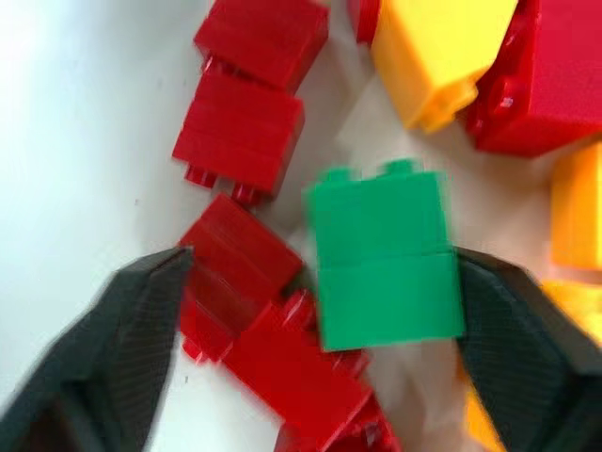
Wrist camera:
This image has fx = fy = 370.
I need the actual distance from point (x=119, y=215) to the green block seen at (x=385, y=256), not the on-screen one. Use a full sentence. The segment joining point (x=119, y=215) and the green block seen at (x=385, y=256) has a length of 8.3 cm.
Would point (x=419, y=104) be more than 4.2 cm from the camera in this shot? yes
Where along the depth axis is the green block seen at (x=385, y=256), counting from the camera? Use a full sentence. From the look of it, the green block seen at (x=385, y=256) is 8.6 cm from the camera.
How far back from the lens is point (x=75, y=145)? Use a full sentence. From the look of it, point (x=75, y=145) is 11.9 cm from the camera.
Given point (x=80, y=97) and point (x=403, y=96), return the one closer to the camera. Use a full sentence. Weighing point (x=80, y=97) against point (x=403, y=96) for camera distance, the nearer is point (x=403, y=96).
